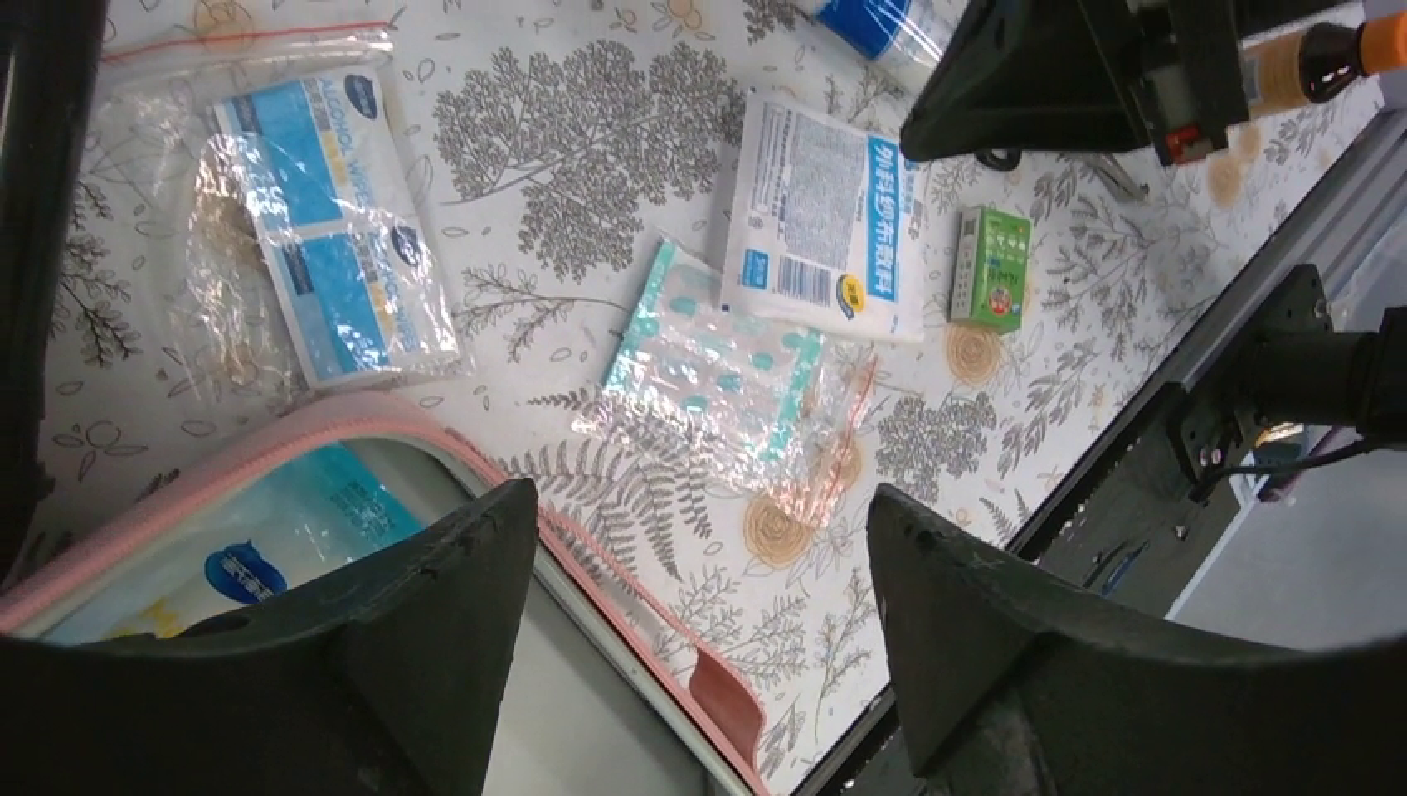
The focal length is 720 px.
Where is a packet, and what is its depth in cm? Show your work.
Location: (823, 269)
Edges: (819, 327), (848, 126)
Size in the image = √((848 − 819)² + (327 − 126)²) = 203 px
True size ≈ 9.1 cm
Depth = focal length × true size ÷ size in the image = 720 × 9.1 ÷ 203 = 32.3 cm
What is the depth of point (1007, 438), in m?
0.40
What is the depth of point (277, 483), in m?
0.23
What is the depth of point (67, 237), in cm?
21.0
